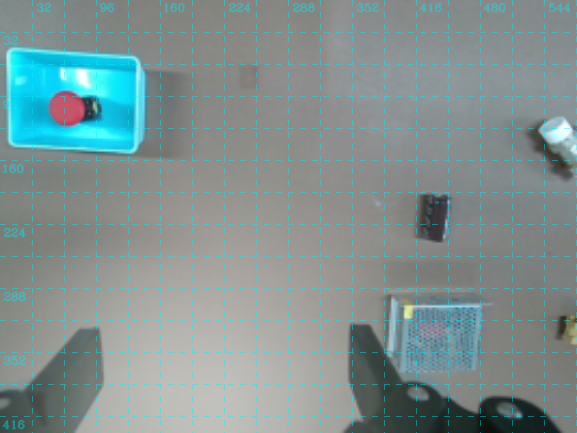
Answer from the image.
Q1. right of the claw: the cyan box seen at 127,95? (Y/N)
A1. N

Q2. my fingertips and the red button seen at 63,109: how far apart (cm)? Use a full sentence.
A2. The straight-line distance between the gripper tips and the red button seen at 63,109 is 37.8 cm.

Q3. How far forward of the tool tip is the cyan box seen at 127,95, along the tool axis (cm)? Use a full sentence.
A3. Ignoring sideways offset, the cyan box seen at 127,95 is ahead of the fingertips along the gripper's pointing direction by 38.4 cm.

